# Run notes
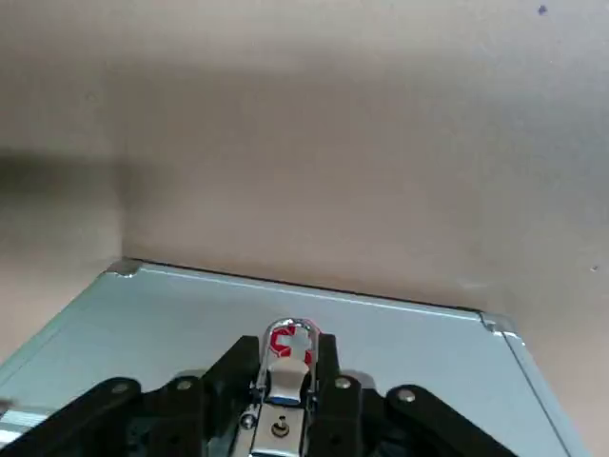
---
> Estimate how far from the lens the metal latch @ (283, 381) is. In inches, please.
5.5 in.
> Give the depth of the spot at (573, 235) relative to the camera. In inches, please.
7.8 in.
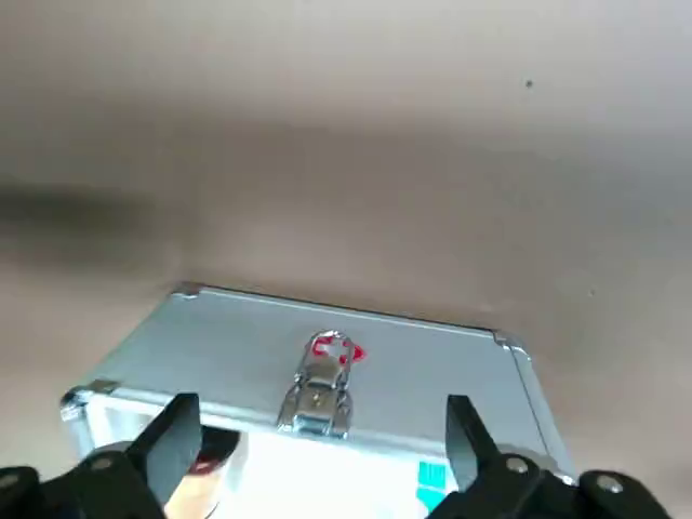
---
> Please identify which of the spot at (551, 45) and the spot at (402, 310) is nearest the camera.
The spot at (551, 45).
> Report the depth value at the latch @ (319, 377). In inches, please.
8.4 in.
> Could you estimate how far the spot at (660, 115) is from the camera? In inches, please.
8.9 in.
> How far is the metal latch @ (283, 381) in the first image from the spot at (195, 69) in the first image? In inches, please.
6.0 in.
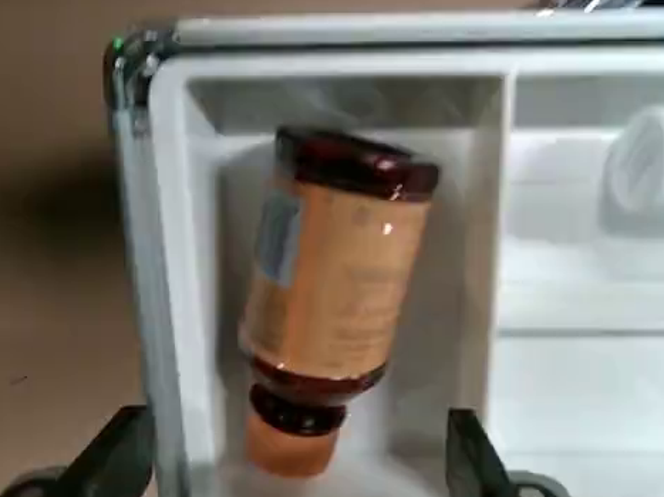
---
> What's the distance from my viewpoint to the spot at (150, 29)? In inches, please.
4.8 in.
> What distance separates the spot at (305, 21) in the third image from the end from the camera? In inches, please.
6.6 in.
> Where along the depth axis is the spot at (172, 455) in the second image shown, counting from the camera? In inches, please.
4.7 in.
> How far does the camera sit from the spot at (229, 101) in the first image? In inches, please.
7.4 in.
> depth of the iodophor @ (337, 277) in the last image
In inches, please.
5.3 in.
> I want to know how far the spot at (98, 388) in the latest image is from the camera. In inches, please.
11.2 in.
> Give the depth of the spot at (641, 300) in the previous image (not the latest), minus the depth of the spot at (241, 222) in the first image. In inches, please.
2.1 in.
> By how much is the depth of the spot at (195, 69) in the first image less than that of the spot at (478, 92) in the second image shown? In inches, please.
2.0 in.
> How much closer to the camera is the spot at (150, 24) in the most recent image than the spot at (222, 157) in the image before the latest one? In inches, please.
5.8 in.
